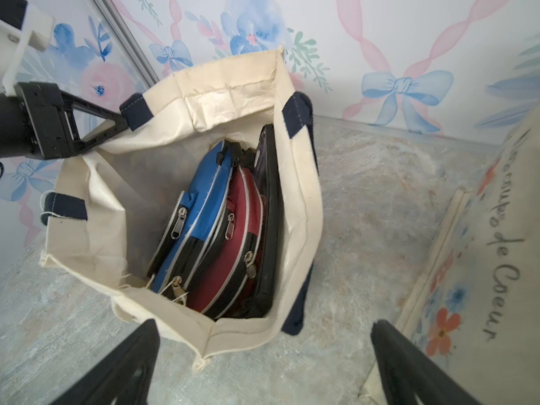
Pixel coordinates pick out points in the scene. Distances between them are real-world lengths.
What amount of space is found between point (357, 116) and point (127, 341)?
0.494 m

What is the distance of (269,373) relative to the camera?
0.317 meters

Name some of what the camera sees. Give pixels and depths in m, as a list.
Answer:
- blue zippered paddle case [199, 210]: 0.295 m

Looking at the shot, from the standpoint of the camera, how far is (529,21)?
0.267 metres

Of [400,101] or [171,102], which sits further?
[400,101]

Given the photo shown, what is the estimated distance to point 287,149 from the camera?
0.702ft

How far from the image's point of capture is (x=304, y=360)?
1.036 feet

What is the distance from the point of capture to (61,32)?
19.65 inches

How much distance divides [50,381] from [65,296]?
0.129 meters

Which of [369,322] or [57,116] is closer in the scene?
[57,116]

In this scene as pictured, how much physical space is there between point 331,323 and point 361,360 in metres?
0.055

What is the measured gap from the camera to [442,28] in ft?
1.004

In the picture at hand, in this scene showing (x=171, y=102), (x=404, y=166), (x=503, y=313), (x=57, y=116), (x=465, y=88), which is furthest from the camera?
(x=404, y=166)

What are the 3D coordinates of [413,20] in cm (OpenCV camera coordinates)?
(19.9, -23.5, 31.2)

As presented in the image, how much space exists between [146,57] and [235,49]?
0.976 feet

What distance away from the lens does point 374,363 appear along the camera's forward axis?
298 mm

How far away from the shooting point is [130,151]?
297mm

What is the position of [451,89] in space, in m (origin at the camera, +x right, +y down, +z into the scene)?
(0.285, -0.165, 0.354)
